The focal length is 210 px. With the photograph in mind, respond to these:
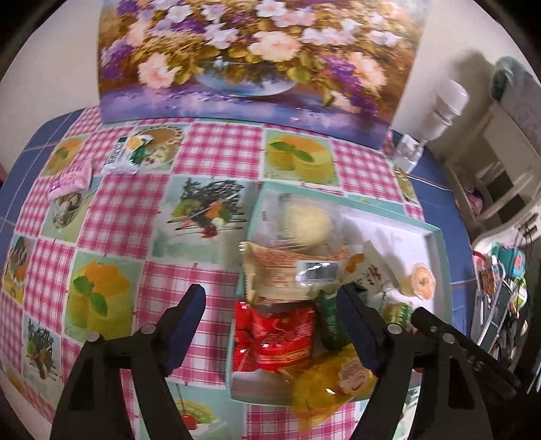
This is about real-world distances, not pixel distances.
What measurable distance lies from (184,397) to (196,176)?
0.902 feet

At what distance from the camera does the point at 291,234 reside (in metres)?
0.204

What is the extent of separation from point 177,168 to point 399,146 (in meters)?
0.429

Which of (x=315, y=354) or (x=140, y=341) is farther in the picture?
(x=315, y=354)

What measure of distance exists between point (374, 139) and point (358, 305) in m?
0.376

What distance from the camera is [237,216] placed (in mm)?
250

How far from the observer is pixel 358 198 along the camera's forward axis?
29.2 cm

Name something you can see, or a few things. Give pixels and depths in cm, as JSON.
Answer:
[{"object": "checked cloth", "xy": [215, 149], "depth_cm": 29.4}]

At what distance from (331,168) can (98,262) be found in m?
0.363

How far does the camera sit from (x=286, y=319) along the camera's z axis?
177 millimetres

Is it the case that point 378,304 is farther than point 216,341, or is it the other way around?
point 378,304

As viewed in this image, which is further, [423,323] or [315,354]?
[315,354]

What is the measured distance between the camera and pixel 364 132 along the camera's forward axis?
0.337 m

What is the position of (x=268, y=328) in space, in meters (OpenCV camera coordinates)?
(-0.001, 0.081, 0.165)

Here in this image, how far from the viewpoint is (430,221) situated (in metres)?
0.306

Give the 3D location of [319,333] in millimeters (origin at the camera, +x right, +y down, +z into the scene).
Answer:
(50, 102, 190)

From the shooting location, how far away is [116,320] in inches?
6.73

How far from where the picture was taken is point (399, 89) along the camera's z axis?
25.8cm
